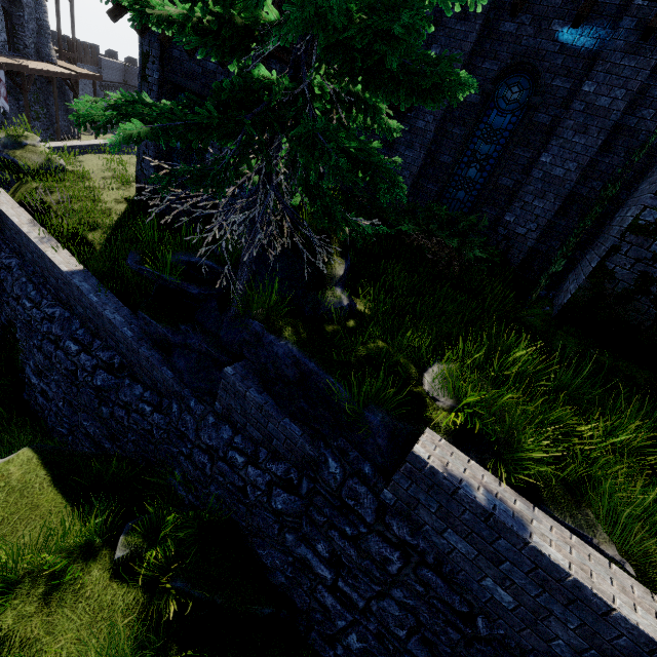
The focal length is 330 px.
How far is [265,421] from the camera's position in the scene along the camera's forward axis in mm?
5039

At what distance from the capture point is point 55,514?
5.30 meters

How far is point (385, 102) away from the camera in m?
4.82

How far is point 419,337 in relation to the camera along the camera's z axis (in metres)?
5.60

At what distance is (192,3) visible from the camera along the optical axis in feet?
11.3

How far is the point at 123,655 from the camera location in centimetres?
412

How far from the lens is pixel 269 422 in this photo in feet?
16.4

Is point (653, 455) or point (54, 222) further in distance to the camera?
point (54, 222)

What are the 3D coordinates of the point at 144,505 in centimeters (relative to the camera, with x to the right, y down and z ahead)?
(-336, 323, 600)

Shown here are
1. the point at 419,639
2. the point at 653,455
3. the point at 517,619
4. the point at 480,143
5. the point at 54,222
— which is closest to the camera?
the point at 517,619

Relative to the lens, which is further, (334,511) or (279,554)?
(279,554)

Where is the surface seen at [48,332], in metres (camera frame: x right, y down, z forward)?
(-7.11, 0.09, 8.35)

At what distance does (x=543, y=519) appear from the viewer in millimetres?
3422

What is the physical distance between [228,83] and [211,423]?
4.95 m

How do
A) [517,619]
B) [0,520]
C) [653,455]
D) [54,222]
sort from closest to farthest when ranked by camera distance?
[517,619], [653,455], [0,520], [54,222]

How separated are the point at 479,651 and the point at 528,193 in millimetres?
9194

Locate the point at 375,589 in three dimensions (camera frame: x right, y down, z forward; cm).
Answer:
(61, 340, 427)

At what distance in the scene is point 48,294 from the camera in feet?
28.9

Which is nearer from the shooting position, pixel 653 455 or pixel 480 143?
pixel 653 455

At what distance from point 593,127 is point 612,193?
2.46 m

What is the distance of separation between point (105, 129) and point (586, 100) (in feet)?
31.4

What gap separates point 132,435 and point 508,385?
24.1 feet

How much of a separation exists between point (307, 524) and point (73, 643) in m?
3.10
